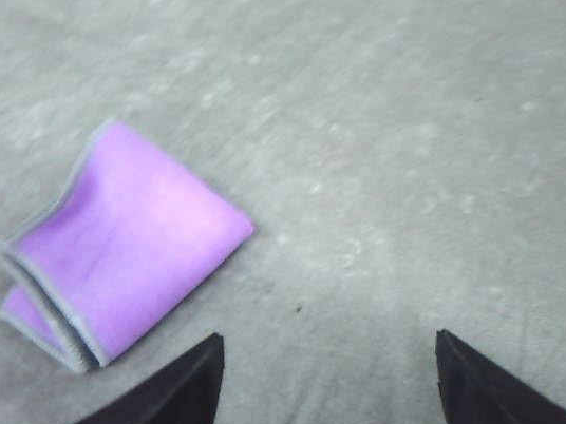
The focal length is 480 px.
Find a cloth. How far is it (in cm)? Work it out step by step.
Position in the image: (124, 247)
Endpoints: (26, 336), (186, 168)
Apparent size = sqrt((186 - 26)**2 + (336 - 168)**2) = 232 px
Actual size ~ 14.5 cm
Distance from the camera = focal length * actual size / apparent size = 480 * 14.5 / 232 = 30.0 cm
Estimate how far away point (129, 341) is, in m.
0.279
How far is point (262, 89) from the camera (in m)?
0.434
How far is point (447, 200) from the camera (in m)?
0.339
